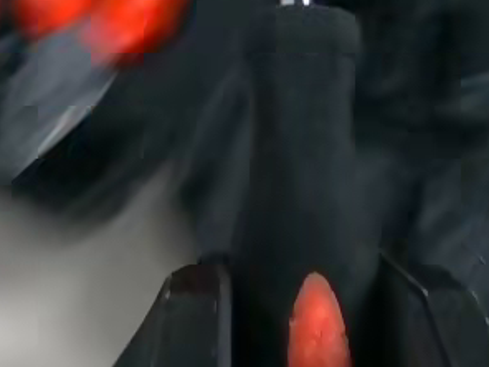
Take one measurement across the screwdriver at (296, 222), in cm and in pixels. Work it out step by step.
Actual span ≈ 1.7 cm
Opposite edges: (240, 223), (370, 222)
Span in the image = √((370 − 240)² + (223 − 222)²) = 130 px
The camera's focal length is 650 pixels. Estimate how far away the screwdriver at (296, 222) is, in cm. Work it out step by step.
Depth = focal length × actual span ÷ span in the image = 650 × 1.7 ÷ 130 = 8.5 cm
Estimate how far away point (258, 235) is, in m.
0.084
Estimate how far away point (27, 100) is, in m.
0.175
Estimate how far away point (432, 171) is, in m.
0.191
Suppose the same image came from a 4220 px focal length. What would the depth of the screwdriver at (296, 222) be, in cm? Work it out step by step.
Depth = focal length × actual span ÷ span in the image = 4220 × 1.7 ÷ 130 = 55.2 cm
